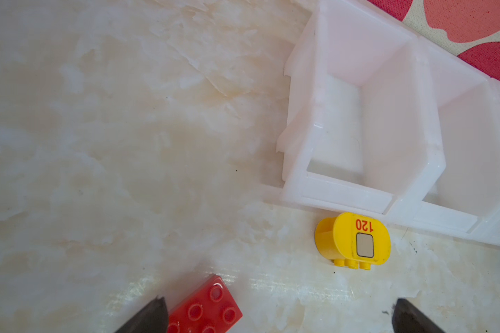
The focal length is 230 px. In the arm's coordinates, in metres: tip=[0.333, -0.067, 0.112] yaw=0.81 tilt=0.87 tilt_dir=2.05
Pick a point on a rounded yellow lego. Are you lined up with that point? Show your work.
Rounded yellow lego: at (352, 238)
Spot straight below the gripper: (230, 289)
Offset right in the image ≈ 0.097 m
Offset up in the image ≈ 0.037 m
Image right, in the arm's axes = (cos(yaw), sin(yaw)) = (cos(0.81), sin(0.81)) = (0.689, 0.724)
Image up, in the arm's axes = (-sin(yaw), cos(yaw)) = (-0.724, 0.689)
Move = offset right × image right + offset up × image up = 0.097 × (0.689, 0.724) + 0.037 × (-0.724, 0.689) = (0.040, 0.096) m
New position = tip + move = (0.333, -0.067) + (0.040, 0.096) = (0.373, 0.029) m
Length of the move = √(0.040² + 0.096²) = 0.104 m
Lined up (within 0.02 m)? 0.104 ≥ 0.02, so no
